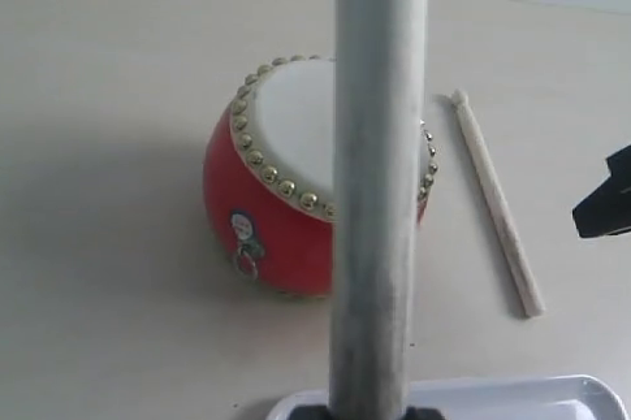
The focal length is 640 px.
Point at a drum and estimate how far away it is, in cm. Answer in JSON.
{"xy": [268, 168], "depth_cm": 33.4}
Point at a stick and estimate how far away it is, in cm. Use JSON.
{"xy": [488, 178], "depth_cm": 54.1}
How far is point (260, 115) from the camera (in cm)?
34.4
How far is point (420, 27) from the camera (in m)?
0.098
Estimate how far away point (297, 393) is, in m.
0.379
